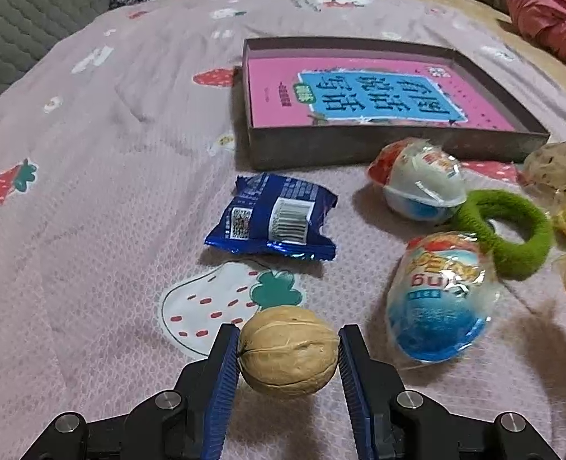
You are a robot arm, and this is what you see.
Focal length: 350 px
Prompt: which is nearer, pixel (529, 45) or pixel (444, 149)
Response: pixel (444, 149)

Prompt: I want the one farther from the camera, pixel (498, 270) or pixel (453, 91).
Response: pixel (453, 91)

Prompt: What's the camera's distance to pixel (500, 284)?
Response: about 0.177 m

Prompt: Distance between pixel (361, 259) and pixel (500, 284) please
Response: about 0.089 m

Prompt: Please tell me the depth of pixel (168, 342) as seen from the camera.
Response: about 0.158 m

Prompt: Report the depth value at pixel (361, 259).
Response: about 0.199 m

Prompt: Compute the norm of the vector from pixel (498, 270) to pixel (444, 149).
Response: about 0.132 m

